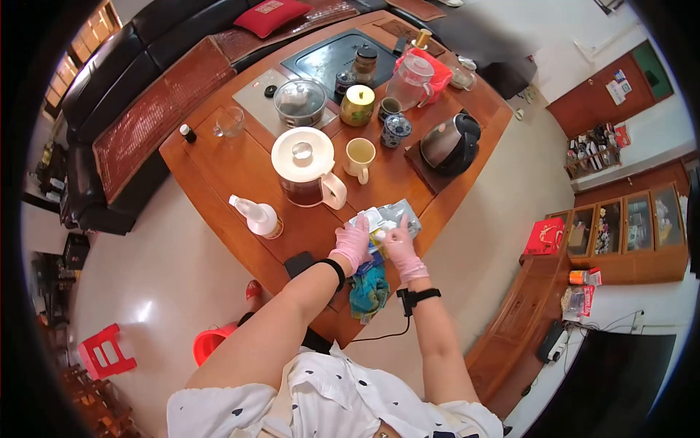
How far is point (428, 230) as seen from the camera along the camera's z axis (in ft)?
2.26

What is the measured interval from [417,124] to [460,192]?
0.970 ft

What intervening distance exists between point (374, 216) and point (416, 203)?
0.537ft

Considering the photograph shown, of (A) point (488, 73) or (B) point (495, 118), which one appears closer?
(B) point (495, 118)

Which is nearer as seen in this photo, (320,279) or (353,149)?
(320,279)

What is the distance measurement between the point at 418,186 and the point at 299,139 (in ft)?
1.39

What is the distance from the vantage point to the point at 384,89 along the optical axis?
0.69m

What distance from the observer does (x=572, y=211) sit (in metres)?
1.37

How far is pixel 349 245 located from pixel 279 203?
0.26 m

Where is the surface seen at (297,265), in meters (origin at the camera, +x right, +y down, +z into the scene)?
(-0.181, 0.117, 0.591)

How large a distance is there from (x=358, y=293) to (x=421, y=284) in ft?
0.57

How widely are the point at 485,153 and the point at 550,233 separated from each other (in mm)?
1214

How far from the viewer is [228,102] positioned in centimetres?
62.0

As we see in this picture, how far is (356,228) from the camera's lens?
1.909ft

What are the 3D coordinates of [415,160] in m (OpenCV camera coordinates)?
(0.175, -0.209, 0.726)

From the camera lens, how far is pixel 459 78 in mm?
801

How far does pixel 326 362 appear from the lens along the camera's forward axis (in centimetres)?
24.8

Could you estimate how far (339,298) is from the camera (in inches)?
24.33

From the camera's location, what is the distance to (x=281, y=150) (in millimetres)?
429

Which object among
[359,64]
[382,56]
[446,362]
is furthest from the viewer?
[382,56]

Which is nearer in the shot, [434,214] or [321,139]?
[321,139]

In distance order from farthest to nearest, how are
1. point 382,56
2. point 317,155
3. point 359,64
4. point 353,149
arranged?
point 382,56 > point 359,64 > point 353,149 > point 317,155

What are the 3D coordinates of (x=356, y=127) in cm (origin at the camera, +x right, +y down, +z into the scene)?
(-2.2, -31.6, 70.7)
